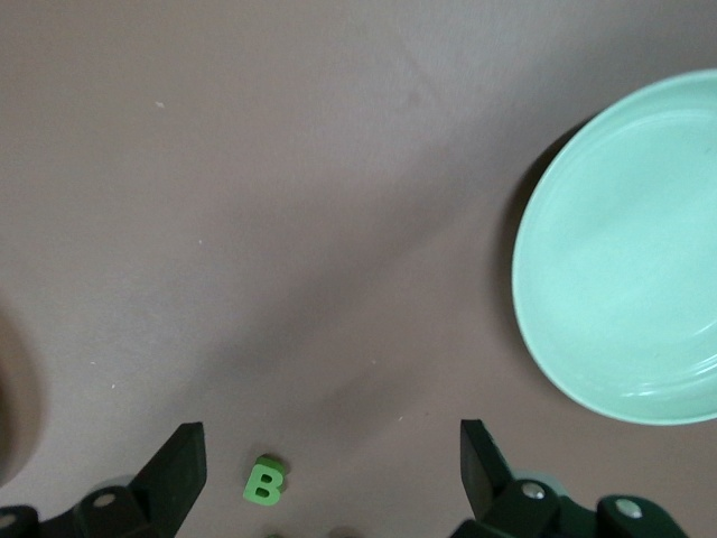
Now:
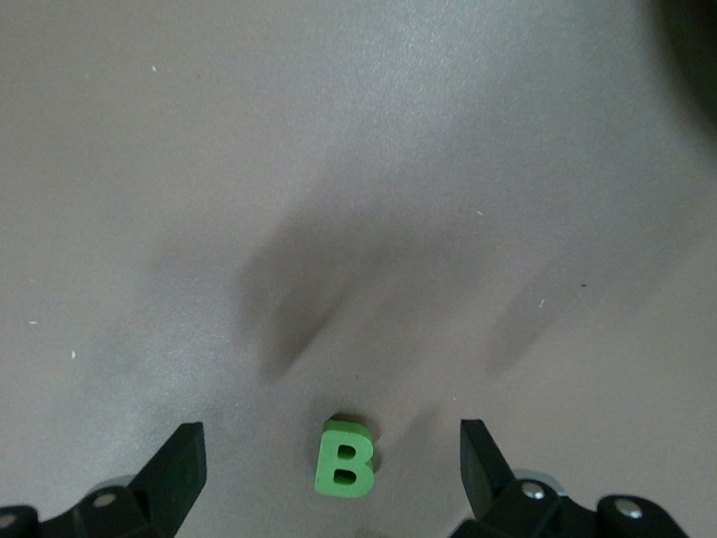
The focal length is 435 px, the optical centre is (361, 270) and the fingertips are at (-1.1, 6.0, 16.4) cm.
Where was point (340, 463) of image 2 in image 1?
[261, 484]
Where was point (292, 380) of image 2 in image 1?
[243, 429]
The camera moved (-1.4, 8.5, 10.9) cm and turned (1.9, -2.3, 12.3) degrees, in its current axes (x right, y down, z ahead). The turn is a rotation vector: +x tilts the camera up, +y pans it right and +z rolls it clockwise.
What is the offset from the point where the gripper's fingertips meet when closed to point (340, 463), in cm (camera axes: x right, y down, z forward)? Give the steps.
Same point in image 1: (261, 484)
Lens distortion: small
Corrected for the turn = (261, 484) rotated by (-1.9, 2.3, -12.3) degrees = (327, 516)
Parallax in y = 516 − 463 = 53 px
Pixels from centre = 516 − 270 = 246 px
Depth = (focal length × move down − pixels from centre × move ahead) ÷ parallax = (435 × 8.5 − 246 × 10.9) ÷ 53 = (3697.5 − 2681.4) ÷ 53 = 1016.1 ÷ 53 = 19.2 cm
Right of the camera = (x − centre x) × depth ÷ focal length = (340 − 361) × 19.2 ÷ 435 = -0.9 cm
Down from the camera = (y − centre y) × depth ÷ focal length = (463 − 270) × 19.2 ÷ 435 = 8.5 cm
Offset = (right, down, depth) − fingertips = (-0.9, 8.5, 19.2) − (-1.1, 6.0, 16.4) = (0.2, 2.5, 2.8) cm
Would the fingertips close on that exact spot? no
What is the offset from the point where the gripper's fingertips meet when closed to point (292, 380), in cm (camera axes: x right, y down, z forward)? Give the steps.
Same point in image 1: (243, 429)
Lens distortion: small
Corrected for the turn = (243, 429) rotated by (-1.9, 2.3, -12.3) degrees = (298, 464)
Parallax in y = 464 − 380 = 84 px
Pixels from centre = 464 − 270 = 194 px
Depth = (focal length × move down − pixels from centre × move ahead) ÷ parallax = (435 × 8.5 − 194 × 10.9) ÷ 84 = (3697.5 − 2114.6) ÷ 84 = 1582.9 ÷ 84 = 18.8 cm
Right of the camera = (x − centre x) × depth ÷ focal length = (292 − 361) × 18.8 ÷ 435 = -3.0 cm
Down from the camera = (y − centre y) × depth ÷ focal length = (380 − 270) × 18.8 ÷ 435 = 4.8 cm
Offset = (right, down, depth) − fingertips = (-3.0, 4.8, 18.8) − (-1.1, 6.0, 16.4) = (-1.9, -1.2, 2.4) cm
Would the fingertips close on that exact spot? no
